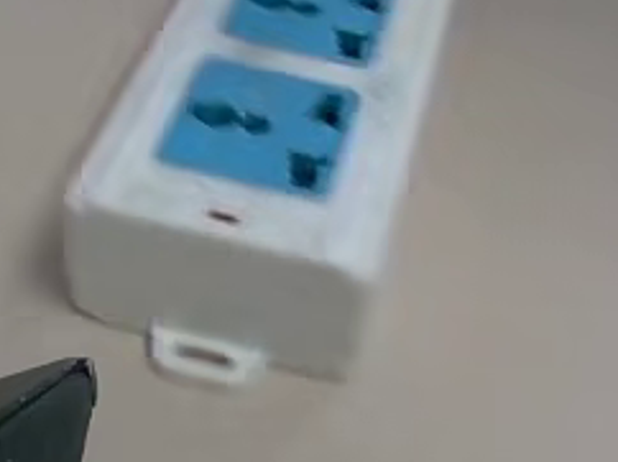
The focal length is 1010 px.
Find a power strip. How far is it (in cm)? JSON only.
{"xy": [233, 200], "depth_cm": 17.3}
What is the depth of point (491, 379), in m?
0.192
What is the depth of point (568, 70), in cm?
25.2
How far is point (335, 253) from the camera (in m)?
0.168
